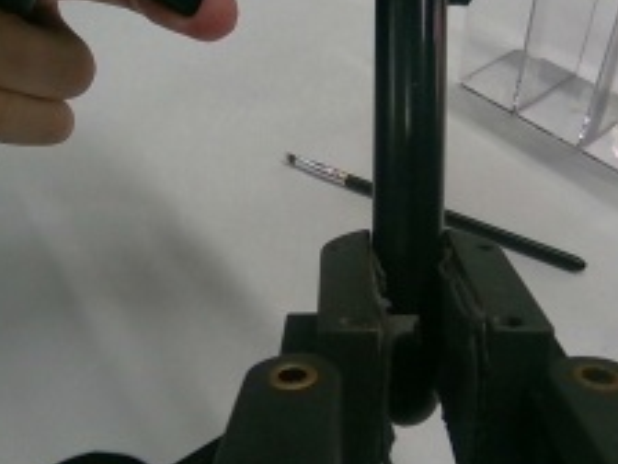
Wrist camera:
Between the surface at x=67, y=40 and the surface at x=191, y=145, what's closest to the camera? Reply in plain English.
It's the surface at x=67, y=40.
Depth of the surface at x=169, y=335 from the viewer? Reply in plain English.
Around 240 mm.
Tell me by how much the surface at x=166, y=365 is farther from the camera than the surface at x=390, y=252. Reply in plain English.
128 mm, approximately.
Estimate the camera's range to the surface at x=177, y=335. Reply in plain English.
Depth: 239 mm.
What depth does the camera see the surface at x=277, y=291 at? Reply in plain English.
Depth: 250 mm.
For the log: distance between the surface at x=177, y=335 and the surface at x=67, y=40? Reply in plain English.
Around 114 mm, point to point.
